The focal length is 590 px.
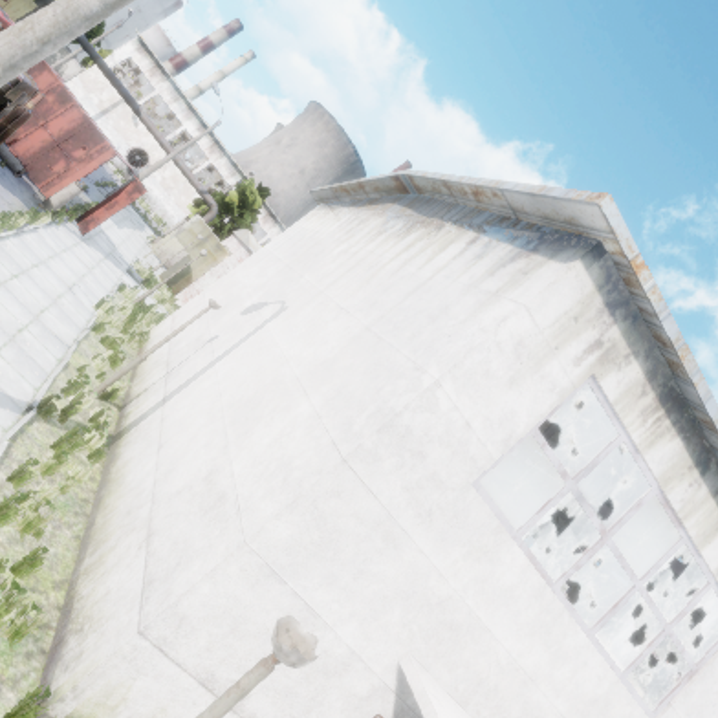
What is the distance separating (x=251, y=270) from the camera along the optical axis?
1935cm

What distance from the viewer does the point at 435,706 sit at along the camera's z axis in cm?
698

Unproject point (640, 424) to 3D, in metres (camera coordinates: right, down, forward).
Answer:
(3.83, 0.84, 7.81)

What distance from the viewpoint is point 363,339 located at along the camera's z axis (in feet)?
29.5

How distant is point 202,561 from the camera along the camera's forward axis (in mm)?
6903

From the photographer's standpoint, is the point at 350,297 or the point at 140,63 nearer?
the point at 350,297

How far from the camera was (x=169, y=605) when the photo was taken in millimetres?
6636

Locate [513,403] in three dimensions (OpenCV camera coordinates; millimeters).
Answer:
(1917, 510, 7159)

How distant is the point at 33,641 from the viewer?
738cm

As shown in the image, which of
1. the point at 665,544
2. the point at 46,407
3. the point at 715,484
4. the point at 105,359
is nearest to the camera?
the point at 715,484

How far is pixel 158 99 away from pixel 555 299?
76.4m

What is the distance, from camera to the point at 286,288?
47.6ft

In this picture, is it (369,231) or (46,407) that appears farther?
(369,231)

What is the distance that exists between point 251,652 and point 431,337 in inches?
163

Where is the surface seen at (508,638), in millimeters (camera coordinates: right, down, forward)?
(2011, 3616, 8114)

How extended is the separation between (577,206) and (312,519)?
15.7 feet

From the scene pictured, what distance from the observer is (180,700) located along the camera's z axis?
22.9ft

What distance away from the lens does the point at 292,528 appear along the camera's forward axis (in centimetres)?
679

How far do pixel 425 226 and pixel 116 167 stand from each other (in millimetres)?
55857

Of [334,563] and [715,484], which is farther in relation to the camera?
[715,484]

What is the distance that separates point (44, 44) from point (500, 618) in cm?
874

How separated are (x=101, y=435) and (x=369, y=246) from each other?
655cm

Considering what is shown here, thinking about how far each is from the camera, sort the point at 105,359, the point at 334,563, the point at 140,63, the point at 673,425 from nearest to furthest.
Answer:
the point at 334,563
the point at 673,425
the point at 105,359
the point at 140,63
